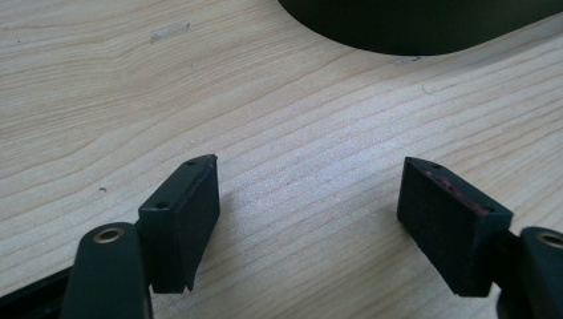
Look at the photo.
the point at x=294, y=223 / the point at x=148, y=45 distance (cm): 12
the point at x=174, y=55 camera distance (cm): 15
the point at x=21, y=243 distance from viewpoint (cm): 10
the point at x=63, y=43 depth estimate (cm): 15
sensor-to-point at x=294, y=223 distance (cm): 11
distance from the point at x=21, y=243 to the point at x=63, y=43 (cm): 11
